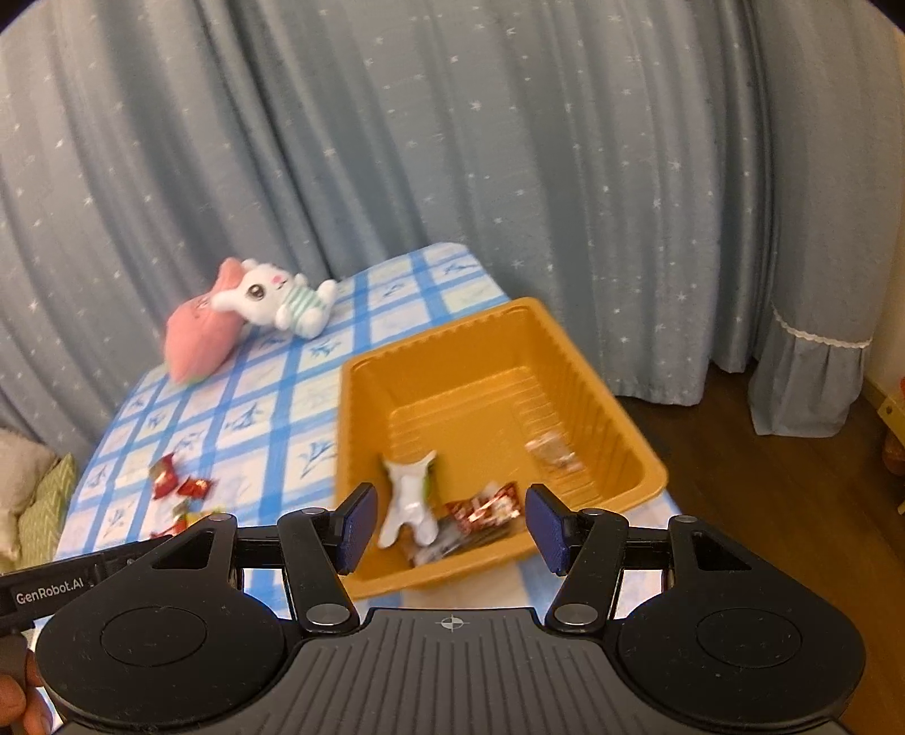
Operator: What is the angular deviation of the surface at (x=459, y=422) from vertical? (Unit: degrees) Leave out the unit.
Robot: 89
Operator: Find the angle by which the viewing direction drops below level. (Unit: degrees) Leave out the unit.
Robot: 35
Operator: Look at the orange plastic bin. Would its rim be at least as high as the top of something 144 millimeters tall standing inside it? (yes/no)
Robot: No
